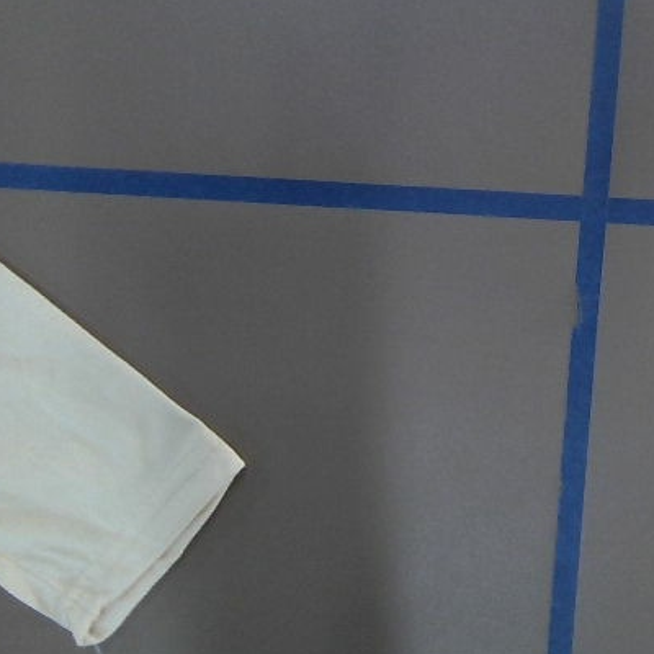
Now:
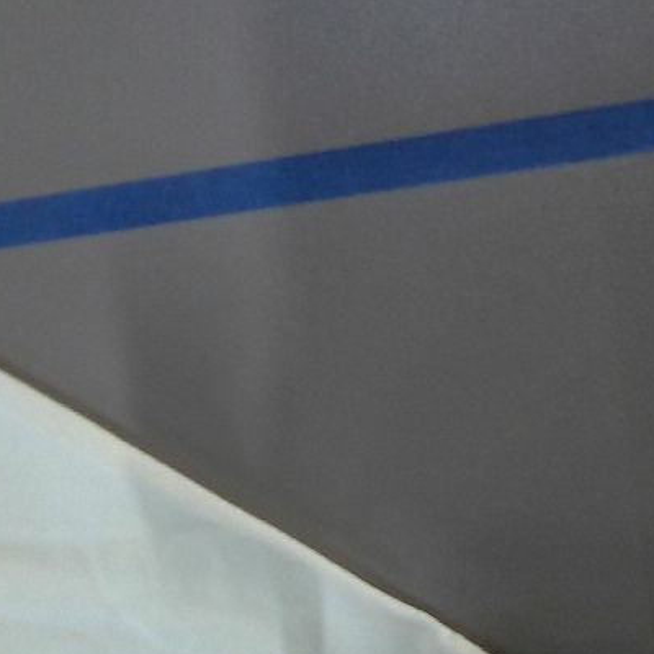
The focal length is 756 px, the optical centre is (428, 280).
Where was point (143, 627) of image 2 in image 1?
[44, 406]
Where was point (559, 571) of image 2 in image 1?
[272, 410]
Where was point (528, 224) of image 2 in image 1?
[287, 232]
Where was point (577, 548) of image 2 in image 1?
[283, 399]
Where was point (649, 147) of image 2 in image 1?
[353, 206]
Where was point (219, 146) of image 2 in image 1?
[134, 158]
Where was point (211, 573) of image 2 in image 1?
[88, 382]
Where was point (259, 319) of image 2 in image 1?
[138, 253]
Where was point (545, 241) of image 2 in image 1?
[294, 242]
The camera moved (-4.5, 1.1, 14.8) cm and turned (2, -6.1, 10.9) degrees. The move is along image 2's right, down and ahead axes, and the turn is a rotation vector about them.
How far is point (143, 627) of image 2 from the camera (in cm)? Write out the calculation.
Match in image 1: (44, 406)
Lens distortion: small
Corrected for the turn = (44, 406) rotated by (-2, 6.1, -10.9) degrees = (169, 487)
Shift in y = 487 − 627 = -140 px
Pixels from centre = 487 − 280 = 207 px
Depth = (focal length × move down − pixels from centre × move ahead) ÷ shift = (756 × 1.1 − 207 × 14.8) ÷ (-140) = (831.6 − 3063.6) ÷ (-140) = -2232 ÷ (-140) = 15.9 cm
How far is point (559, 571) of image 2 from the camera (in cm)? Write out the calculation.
Match in image 1: (272, 410)
Lens distortion: small
Corrected for the turn = (272, 410) rotated by (-2, 6.1, -10.9) degrees = (383, 455)
Shift in x = 383 − 559 = -176 px
Pixels from centre = 383 − 428 = -45 px
Depth = (focal length × move right − pixels from centre × move ahead) ÷ shift = (756 × (-4.5) − (-45) × 14.8) ÷ (-176) = (-3402 − (-666)) ÷ (-176) = -2736 ÷ (-176) = 15.5 cm
